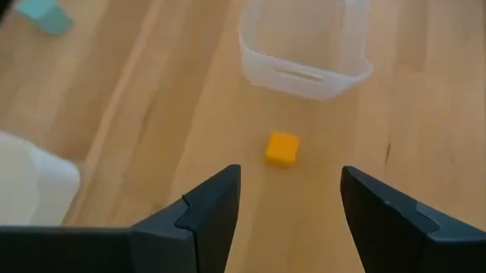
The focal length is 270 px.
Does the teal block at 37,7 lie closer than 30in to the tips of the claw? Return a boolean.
true
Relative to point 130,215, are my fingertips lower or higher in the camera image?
higher
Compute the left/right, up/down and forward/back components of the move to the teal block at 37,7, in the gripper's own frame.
10.2in left, 3.3in up and 8.6in forward
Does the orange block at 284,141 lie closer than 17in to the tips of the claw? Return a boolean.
true
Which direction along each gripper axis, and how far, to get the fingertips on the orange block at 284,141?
0.3in right, 2.1in down and 6.7in forward
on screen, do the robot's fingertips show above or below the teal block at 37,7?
below
